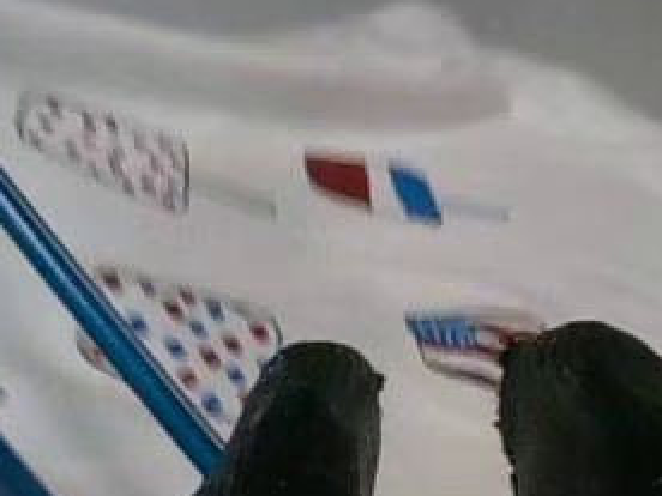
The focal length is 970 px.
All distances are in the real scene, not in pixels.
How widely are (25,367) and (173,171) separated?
0.11 metres

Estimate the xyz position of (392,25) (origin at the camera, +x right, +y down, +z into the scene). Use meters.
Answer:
(0.030, -0.107, 0.468)

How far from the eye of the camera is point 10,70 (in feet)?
1.10

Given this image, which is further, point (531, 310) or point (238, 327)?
point (531, 310)

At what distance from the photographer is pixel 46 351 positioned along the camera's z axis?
0.772 feet

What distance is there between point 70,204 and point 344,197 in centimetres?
10.0

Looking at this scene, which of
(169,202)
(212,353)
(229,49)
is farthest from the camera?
(229,49)

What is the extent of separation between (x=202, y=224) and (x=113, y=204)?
2.7 centimetres

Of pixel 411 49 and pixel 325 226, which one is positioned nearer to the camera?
pixel 325 226

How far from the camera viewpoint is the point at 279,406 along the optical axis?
0.280ft

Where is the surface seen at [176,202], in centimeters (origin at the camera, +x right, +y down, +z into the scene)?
(-4.9, -1.4, 30.9)

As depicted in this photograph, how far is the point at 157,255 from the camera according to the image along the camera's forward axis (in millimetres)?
283

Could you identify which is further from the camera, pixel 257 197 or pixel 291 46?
pixel 291 46

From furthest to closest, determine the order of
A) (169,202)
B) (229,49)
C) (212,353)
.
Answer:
(229,49) > (169,202) > (212,353)

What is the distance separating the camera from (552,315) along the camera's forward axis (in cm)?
32.7

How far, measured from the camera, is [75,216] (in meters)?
0.28

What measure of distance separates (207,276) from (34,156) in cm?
6.9

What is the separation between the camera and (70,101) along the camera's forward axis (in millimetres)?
335

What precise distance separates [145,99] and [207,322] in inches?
4.76

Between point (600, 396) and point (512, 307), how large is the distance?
9.60 inches

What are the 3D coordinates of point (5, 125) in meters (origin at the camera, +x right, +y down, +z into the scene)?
(-0.103, -0.039, 0.310)

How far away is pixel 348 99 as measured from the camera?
40.4cm

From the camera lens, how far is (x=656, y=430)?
0.08m
